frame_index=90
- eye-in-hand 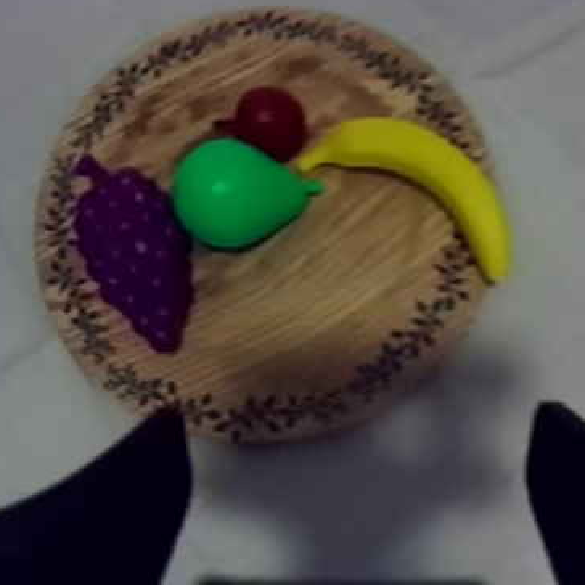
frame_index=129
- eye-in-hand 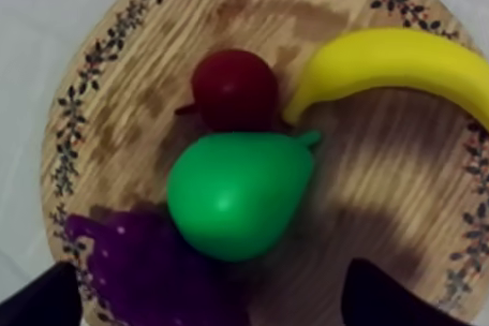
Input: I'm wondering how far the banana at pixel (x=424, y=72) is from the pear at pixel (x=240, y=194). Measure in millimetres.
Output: 117
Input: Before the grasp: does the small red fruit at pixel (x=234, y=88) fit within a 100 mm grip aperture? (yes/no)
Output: yes
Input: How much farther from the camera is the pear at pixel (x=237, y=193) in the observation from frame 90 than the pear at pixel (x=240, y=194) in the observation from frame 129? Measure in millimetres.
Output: 146
